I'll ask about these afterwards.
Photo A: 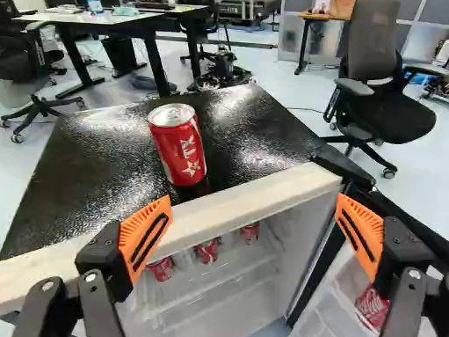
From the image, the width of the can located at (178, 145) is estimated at 5.5 cm.
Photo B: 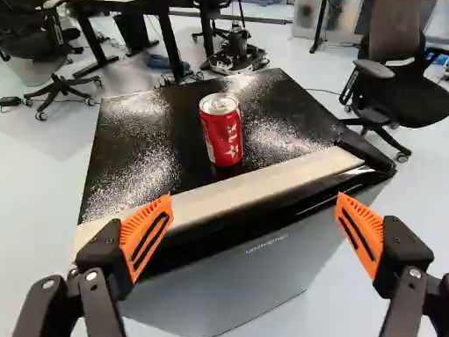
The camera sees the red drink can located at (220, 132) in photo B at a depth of 29.1 cm.
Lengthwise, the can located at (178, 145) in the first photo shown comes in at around 11.4 cm.
